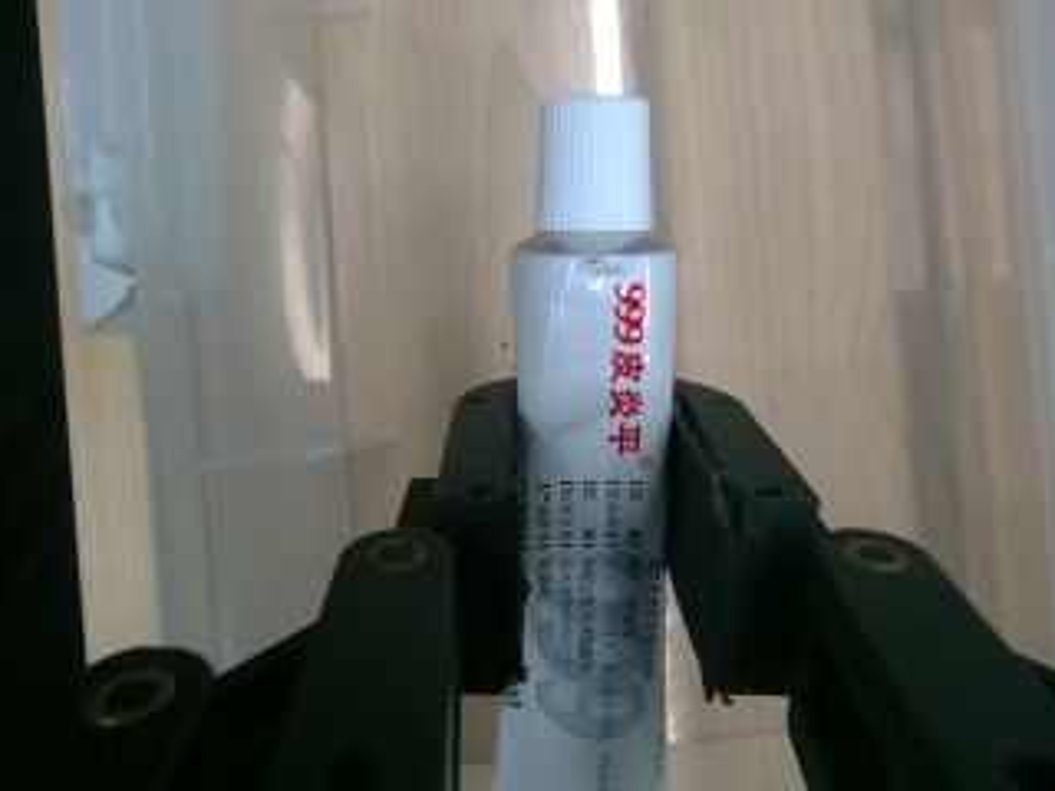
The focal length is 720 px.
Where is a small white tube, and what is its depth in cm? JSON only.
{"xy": [591, 268], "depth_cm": 8.6}
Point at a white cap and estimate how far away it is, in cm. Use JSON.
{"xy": [595, 130], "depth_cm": 8.8}
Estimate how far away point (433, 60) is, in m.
0.203
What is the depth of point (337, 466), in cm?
19.9
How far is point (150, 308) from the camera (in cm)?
19.6
